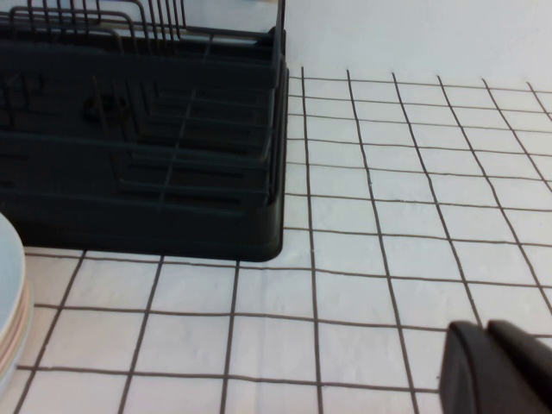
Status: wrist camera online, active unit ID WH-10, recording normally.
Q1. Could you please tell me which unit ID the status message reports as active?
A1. The active unit ID is WH-10.

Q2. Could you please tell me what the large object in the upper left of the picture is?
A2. A black dish rack

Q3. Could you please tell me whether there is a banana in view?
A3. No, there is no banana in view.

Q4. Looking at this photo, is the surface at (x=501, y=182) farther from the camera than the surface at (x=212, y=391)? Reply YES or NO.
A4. YES.

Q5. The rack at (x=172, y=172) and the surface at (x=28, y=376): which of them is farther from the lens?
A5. rack at (x=172, y=172)

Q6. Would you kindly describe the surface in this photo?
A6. White with a dark grid pattern

